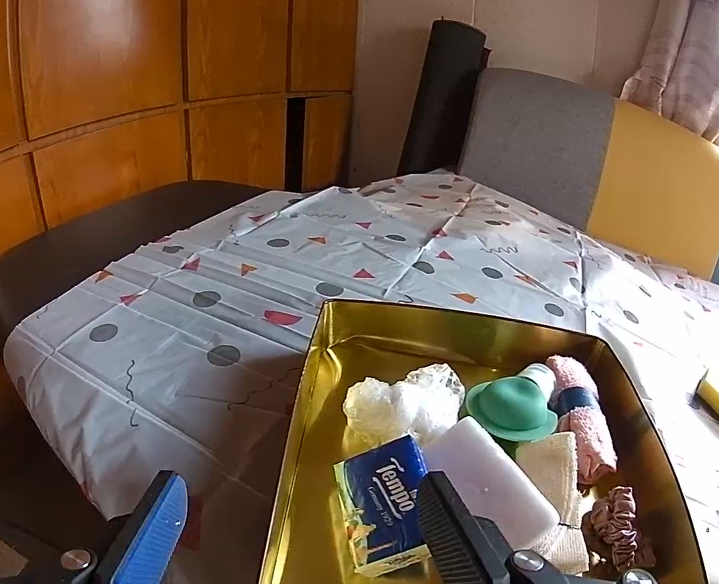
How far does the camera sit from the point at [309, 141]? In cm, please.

Roughly 124.7 cm

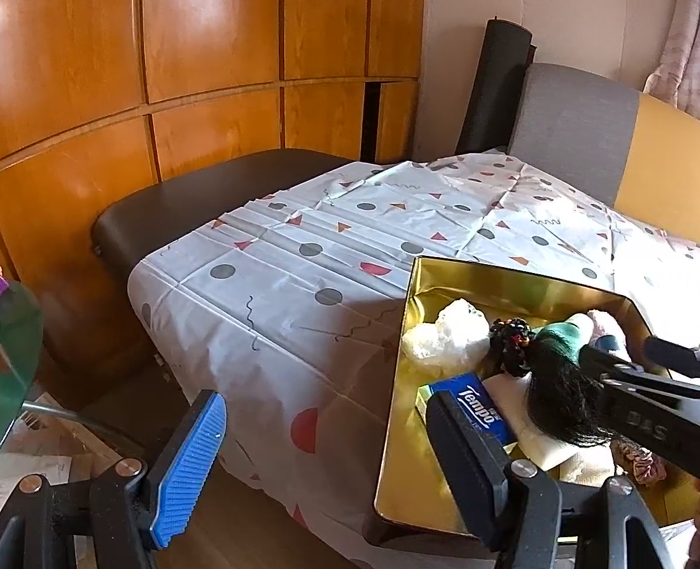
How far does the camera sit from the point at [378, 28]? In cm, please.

Roughly 104.4 cm

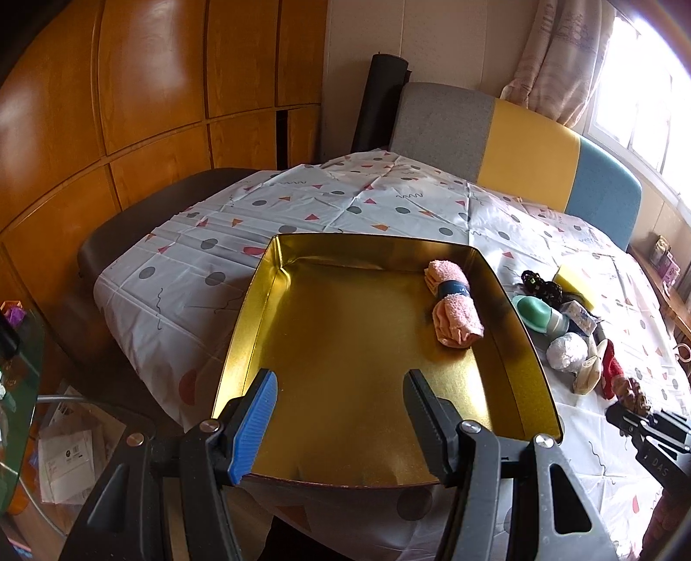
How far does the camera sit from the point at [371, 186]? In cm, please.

Roughly 60.4 cm

